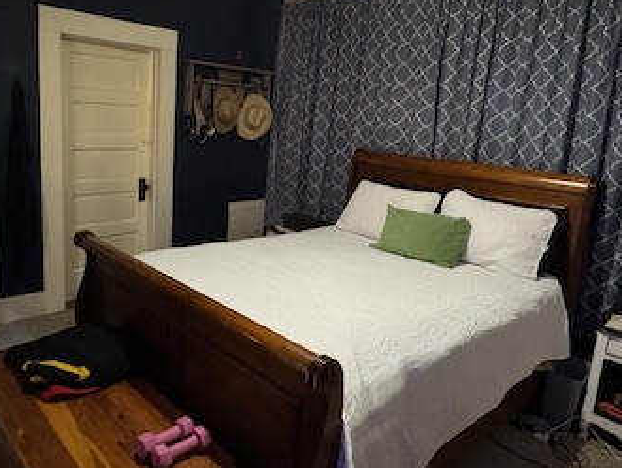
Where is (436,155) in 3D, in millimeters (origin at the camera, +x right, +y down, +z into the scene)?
(783, -519, 3153)

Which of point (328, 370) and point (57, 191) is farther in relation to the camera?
point (57, 191)

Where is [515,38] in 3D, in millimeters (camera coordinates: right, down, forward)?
(1130, -1113, 2755)

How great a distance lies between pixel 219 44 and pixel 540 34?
7.18ft

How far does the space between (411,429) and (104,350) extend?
1.05m

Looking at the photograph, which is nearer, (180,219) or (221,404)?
(221,404)

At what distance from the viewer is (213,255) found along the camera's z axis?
2.31 m

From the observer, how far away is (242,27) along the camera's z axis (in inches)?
145

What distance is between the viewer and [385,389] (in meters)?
1.42

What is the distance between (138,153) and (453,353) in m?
2.69

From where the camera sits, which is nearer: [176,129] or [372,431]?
[372,431]

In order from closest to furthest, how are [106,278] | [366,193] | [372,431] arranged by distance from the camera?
[372,431] → [106,278] → [366,193]

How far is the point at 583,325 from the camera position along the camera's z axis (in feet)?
9.04

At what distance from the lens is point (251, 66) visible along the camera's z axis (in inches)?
151

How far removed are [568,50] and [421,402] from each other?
2.08m

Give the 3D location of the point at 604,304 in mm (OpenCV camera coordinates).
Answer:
(1487, 348, 2669)

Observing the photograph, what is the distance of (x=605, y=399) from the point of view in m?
2.49

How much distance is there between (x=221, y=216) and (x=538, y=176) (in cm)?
237

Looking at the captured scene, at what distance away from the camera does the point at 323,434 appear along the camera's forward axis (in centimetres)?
122

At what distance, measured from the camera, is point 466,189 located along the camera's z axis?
2.94 m

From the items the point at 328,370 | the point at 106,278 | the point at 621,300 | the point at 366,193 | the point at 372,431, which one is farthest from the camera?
the point at 366,193

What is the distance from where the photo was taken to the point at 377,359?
1489mm

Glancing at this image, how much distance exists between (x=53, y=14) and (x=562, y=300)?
3211 millimetres
